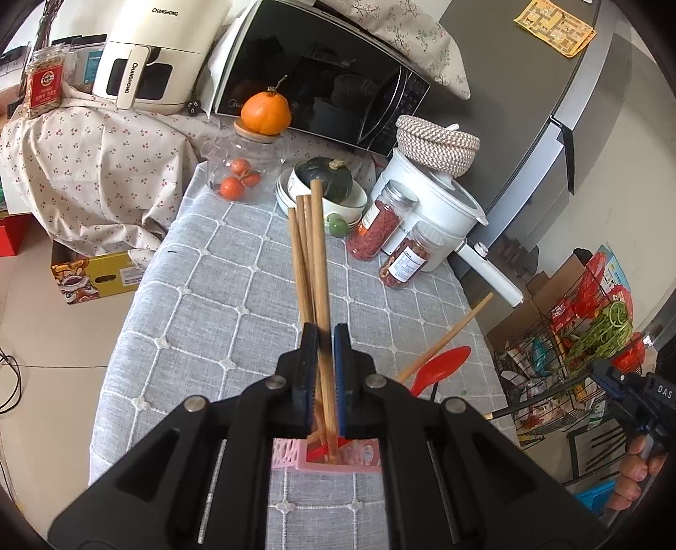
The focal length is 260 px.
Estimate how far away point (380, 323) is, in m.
0.374
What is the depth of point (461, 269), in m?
0.658
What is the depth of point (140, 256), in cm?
45.8
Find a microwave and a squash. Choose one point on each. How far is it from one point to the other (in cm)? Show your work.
Microwave: pixel (346, 86), depth ≈ 44.2 cm
Squash: pixel (336, 178), depth ≈ 42.8 cm
Offset across the image ≈ 21.9 cm
Depth offset = 44.2 - 42.8 = 1.4 cm
Distance = √(offset across the image² + depth offset²) = √(21.9² + 1.4²) = 21.9 cm
